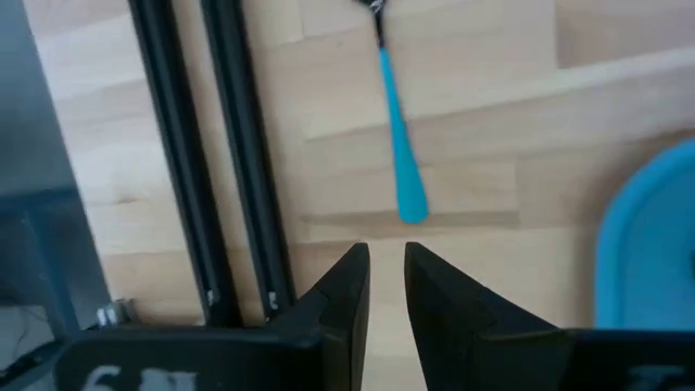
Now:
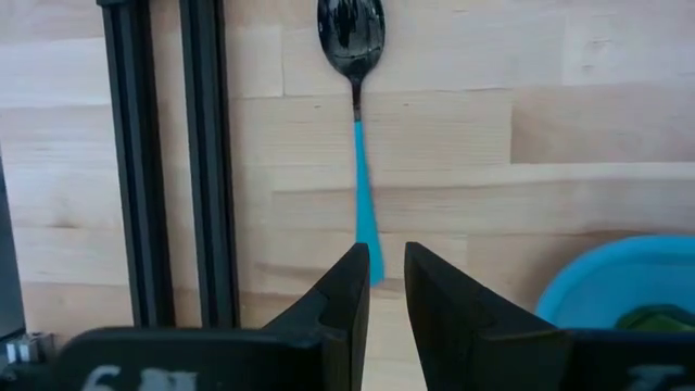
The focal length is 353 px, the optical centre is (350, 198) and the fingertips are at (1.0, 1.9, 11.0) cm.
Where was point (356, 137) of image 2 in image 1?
[383, 69]
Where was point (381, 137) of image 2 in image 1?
[410, 64]
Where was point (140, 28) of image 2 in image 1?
[161, 0]
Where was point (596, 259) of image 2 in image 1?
[662, 167]
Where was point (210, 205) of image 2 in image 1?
[247, 161]
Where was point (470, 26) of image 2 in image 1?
out of view
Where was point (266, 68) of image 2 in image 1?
[285, 13]
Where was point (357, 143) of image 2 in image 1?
[385, 76]
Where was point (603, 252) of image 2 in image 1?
[669, 159]
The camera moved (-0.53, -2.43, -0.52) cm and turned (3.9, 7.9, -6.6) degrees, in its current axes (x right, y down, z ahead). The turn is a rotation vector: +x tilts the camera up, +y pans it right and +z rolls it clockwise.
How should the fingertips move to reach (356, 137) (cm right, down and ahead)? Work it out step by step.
In image 1: (383, 69)
Lens distortion: small
Corrected for the turn = (383, 69) rotated by (-3.9, -7.9, 6.6) degrees = (347, 98)
Parallax in y = 98 - 137 = -39 px
Pixels from centre = 98 - 198 = -100 px
Depth = (focal length · move down - pixels from centre · move ahead) / parallax = (353 · (-2.43) - (-100) · (-0.52)) / (-39) = (-857.79 - 52) / (-39) = -909.79 / (-39) = 23.3 cm
Right of the camera = (x - centre x) · depth / focal length = (356 - 350) · 23.3 / 353 = 0.4 cm
Down from the camera = (y - centre y) · depth / focal length = (137 - 198) · 23.3 / 353 = -4.0 cm
Offset = (right, down, depth) - fingertips = (0.4, -4.0, 23.3) - (1.0, 1.9, 11.0) = (-0.6, -5.9, 12.3) cm
Between the fingers? no
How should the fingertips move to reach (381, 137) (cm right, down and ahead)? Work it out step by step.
In image 1: (410, 64)
Lens distortion: small
Corrected for the turn = (410, 64) rotated by (-3.9, -7.9, 6.6) degrees = (373, 97)
Parallax in y = 97 - 137 = -40 px
Pixels from centre = 97 - 198 = -101 px
Depth = (focal length · move down - pixels from centre · move ahead) / parallax = (353 · (-2.43) - (-101) · (-0.52)) / (-40) = (-857.79 - 52.52) / (-40) = -910.31 / (-40) = 22.8 cm
Right of the camera = (x - centre x) · depth / focal length = (381 - 350) · 22.8 / 353 = 2.0 cm
Down from the camera = (y - centre y) · depth / focal length = (137 - 198) · 22.8 / 353 = -3.9 cm
Offset = (right, down, depth) - fingertips = (2.0, -3.9, 22.8) - (1.0, 1.9, 11.0) = (1.0, -5.8, 11.8) cm
Between the fingers? no
